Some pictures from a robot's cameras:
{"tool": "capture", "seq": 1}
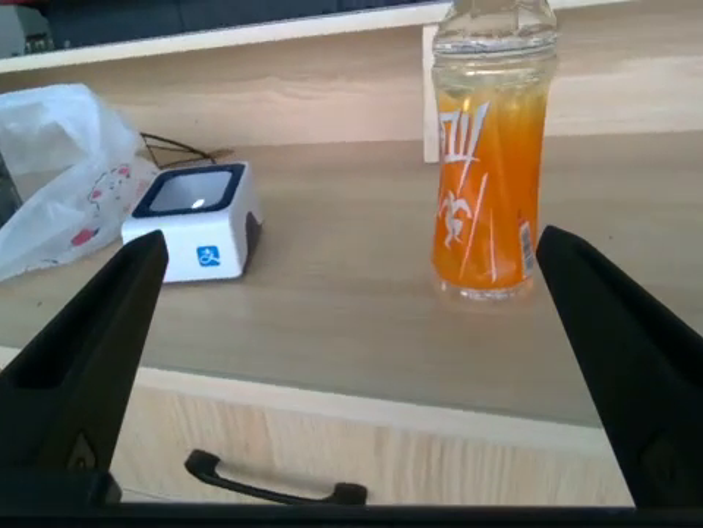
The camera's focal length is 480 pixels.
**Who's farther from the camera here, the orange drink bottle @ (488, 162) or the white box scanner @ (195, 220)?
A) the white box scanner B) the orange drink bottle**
A)

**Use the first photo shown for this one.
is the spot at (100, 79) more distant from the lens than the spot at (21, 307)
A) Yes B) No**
A)

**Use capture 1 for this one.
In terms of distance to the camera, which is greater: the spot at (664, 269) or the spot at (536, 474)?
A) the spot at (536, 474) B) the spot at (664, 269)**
B)

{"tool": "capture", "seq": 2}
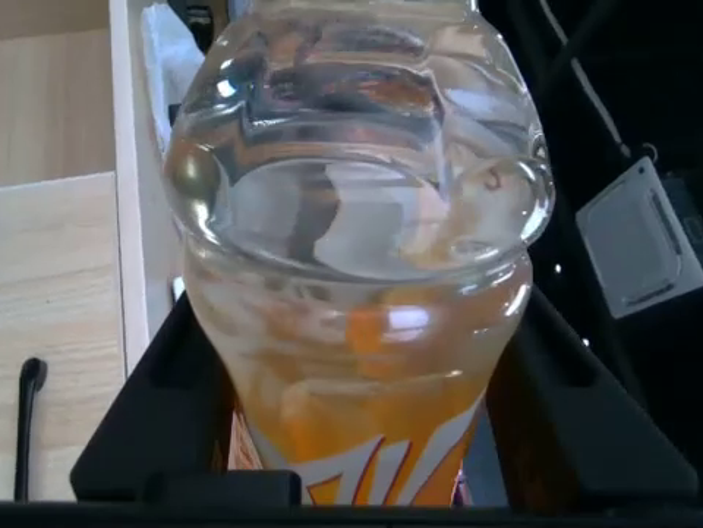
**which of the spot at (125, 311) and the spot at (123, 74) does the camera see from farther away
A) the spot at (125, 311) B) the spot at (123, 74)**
B)

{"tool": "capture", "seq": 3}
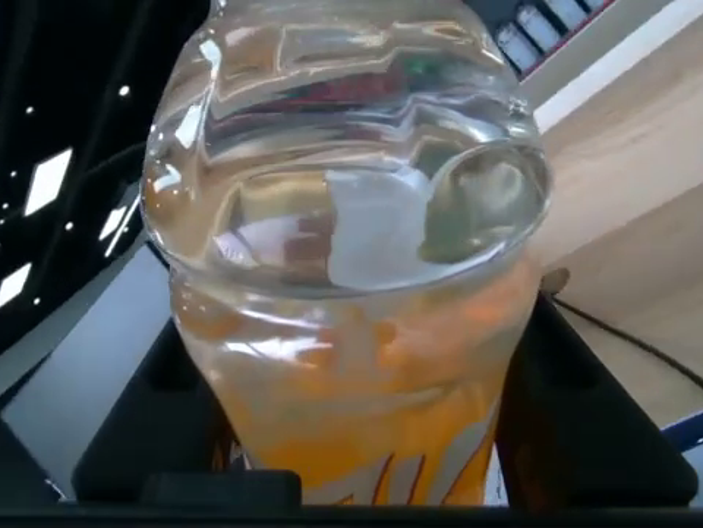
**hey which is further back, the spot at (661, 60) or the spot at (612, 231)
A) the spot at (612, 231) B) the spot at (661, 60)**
A)

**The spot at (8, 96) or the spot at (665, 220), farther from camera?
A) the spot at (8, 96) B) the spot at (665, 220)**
A)

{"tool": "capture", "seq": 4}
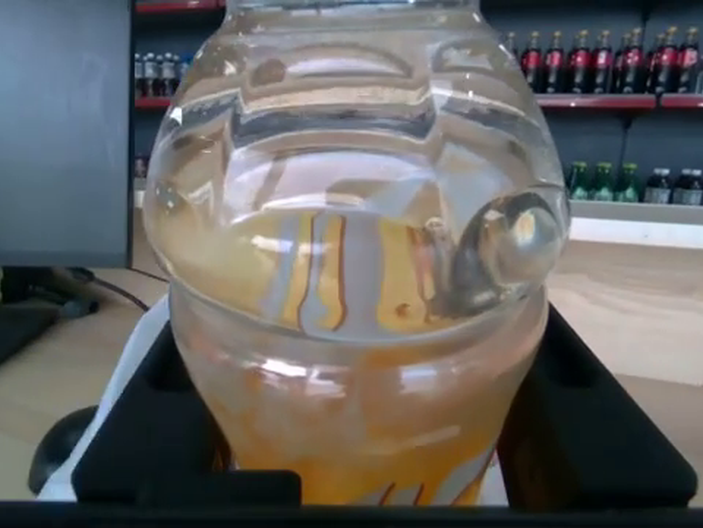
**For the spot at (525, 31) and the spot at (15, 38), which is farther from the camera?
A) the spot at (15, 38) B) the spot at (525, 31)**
B)

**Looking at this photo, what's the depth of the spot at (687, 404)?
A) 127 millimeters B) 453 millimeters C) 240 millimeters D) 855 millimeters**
B)

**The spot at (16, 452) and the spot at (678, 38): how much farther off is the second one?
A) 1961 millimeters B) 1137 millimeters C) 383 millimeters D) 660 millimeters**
B)

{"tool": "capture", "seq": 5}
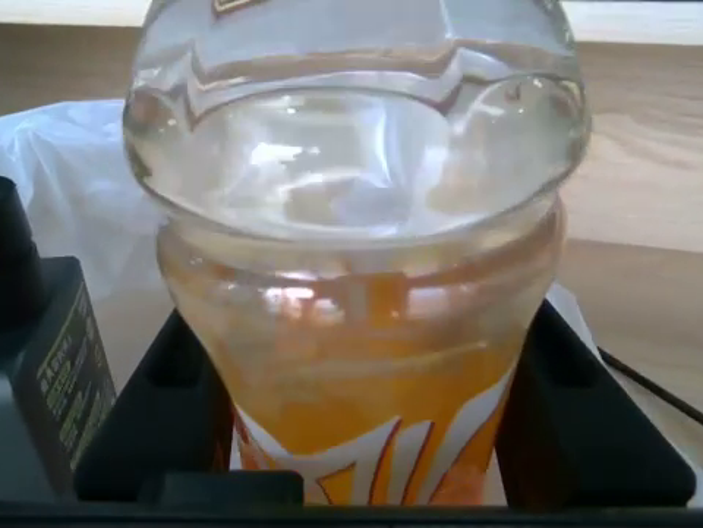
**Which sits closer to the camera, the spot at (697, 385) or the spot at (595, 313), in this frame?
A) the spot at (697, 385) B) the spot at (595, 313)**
A)

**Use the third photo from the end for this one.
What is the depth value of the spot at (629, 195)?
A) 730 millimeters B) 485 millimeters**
B)

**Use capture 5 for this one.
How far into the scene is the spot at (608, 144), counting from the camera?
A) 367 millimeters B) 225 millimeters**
A)

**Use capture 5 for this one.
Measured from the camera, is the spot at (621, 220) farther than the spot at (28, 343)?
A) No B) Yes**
B)

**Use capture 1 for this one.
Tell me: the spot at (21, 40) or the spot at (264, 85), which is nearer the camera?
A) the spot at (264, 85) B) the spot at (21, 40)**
A)

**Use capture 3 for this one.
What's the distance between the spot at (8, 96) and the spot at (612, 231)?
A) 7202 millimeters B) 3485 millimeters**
B)

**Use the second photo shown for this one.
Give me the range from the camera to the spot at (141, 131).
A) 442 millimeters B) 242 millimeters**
A)

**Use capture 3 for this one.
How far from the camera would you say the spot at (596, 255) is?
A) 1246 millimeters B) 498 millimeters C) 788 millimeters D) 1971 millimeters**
B)

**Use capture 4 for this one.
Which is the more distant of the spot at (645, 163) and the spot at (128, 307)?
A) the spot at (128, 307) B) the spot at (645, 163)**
B)

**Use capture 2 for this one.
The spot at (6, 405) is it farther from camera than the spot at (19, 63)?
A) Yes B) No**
B)

